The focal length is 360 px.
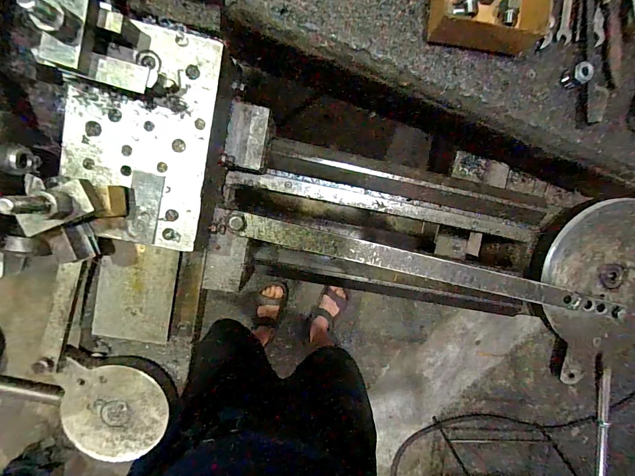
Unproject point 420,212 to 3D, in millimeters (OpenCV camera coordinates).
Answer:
(123, -29, 410)

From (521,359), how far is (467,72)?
51.26 inches

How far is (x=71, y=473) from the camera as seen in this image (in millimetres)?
1371

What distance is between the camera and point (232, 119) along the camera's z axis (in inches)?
14.55

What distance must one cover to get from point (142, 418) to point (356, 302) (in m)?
0.944

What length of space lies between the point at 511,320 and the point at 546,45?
117.1 centimetres

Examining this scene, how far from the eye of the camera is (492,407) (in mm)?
1338

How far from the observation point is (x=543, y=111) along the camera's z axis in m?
0.407

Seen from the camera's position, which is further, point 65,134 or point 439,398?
point 439,398

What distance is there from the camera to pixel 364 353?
1.288m

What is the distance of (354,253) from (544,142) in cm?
28.6

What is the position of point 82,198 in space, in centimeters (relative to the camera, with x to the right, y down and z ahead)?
(-17.2, -2.9, 28.7)

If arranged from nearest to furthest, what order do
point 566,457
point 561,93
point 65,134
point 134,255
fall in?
1. point 65,134
2. point 134,255
3. point 561,93
4. point 566,457

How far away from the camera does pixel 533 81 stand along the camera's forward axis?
0.404 metres

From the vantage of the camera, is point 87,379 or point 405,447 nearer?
point 87,379

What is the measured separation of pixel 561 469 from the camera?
1247mm

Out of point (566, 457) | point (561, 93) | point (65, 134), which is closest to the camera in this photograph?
point (65, 134)

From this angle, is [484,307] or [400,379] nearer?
[484,307]

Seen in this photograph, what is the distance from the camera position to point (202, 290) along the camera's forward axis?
387 mm

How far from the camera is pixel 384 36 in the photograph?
397mm

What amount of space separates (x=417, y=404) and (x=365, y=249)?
1189 mm

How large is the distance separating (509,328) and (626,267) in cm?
104.4

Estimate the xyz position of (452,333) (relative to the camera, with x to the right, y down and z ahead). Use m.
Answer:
(0.523, 0.371, 1.305)
